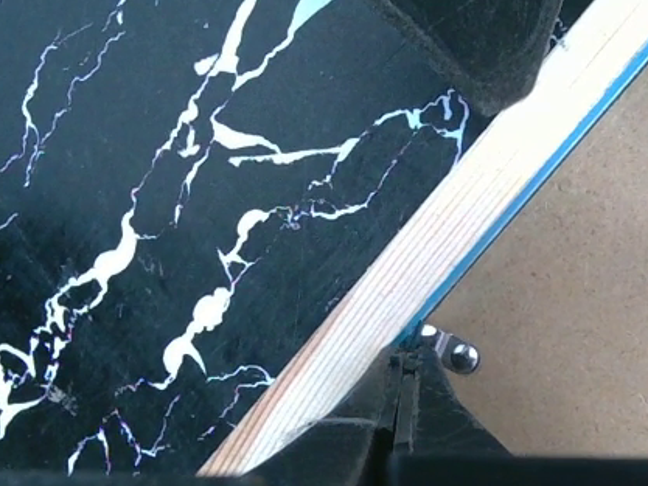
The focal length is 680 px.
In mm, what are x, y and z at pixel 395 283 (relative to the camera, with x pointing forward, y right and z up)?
(146, 16, -9)

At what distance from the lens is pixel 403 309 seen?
0.14 meters

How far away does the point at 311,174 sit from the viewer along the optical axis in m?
0.18

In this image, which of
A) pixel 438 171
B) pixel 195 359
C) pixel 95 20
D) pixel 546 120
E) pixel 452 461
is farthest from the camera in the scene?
pixel 95 20

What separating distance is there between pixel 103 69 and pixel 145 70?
0.01 meters

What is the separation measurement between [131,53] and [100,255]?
5.7cm

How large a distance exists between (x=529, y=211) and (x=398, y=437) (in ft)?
0.23

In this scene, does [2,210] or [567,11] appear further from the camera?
[2,210]

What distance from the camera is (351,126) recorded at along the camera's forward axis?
0.568 ft

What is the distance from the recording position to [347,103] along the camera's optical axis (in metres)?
0.17

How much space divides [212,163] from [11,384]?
0.09m

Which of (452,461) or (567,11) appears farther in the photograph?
(567,11)

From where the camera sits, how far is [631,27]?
0.13 m

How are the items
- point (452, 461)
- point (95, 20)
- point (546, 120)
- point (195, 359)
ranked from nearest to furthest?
1. point (452, 461)
2. point (546, 120)
3. point (195, 359)
4. point (95, 20)

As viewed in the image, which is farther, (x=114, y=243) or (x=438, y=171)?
(x=114, y=243)

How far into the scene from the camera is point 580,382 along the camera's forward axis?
0.14 meters

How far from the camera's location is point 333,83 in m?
0.18

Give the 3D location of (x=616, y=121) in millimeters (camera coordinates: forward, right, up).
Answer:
(136, 62, 26)

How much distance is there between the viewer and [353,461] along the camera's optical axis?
81 mm

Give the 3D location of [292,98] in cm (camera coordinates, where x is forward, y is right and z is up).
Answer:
(18.1, -0.7, 3.7)

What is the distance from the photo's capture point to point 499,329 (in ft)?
0.47

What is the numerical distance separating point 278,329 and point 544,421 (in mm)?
73
